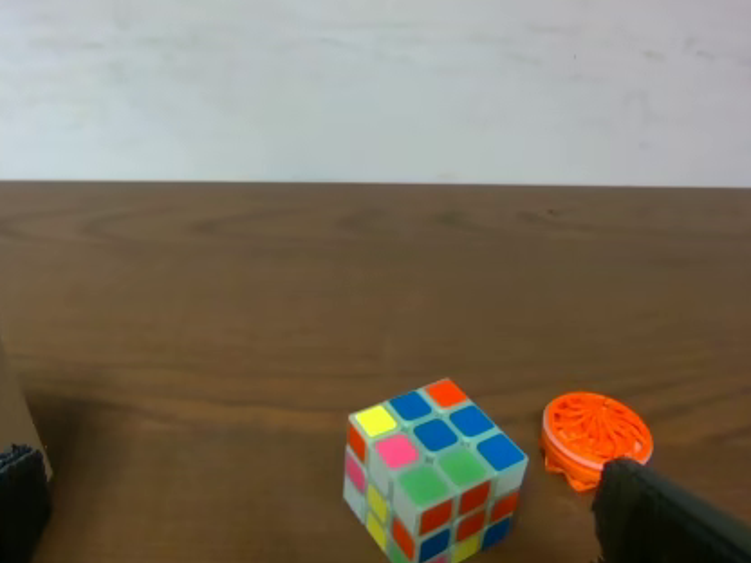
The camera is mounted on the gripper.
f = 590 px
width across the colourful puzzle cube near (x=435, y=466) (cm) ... 7.5
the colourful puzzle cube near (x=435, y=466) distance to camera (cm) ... 23.3
